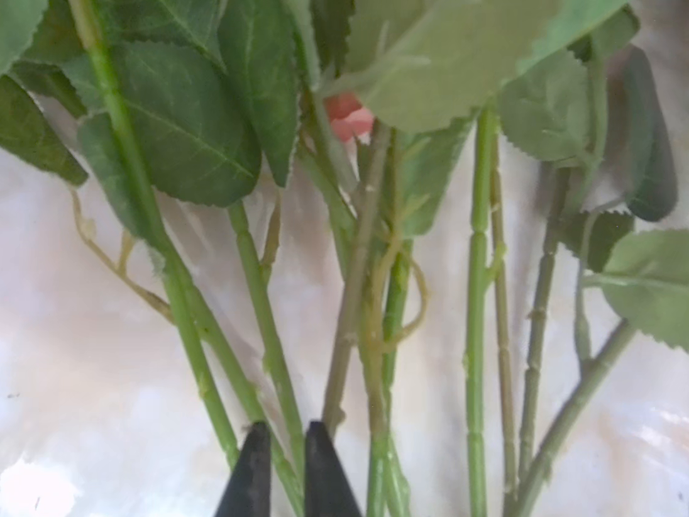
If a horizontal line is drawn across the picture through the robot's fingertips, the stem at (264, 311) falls above it.
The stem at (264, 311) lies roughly 4 cm from the fingertips.
